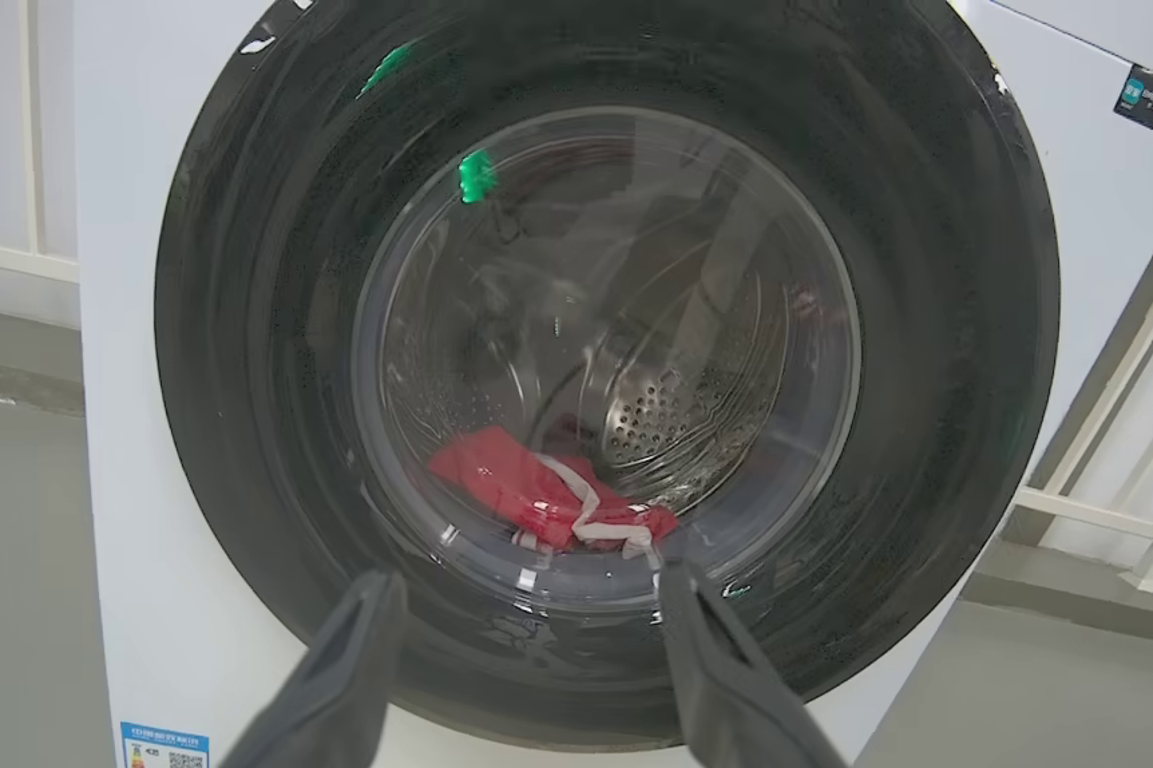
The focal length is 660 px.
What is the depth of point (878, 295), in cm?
33.0
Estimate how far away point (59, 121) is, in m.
0.884
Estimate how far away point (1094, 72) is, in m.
0.309
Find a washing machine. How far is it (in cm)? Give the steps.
Pixel: (590, 285)
Opposite edges: (90, 444), (1042, 444)
Span in pixels = 1042 - 90 = 952 px
Actual span ≈ 52.2 cm
Distance from the camera = focal length * actual span / span in pixels = 660 * 52.2 / 952 = 36.2 cm
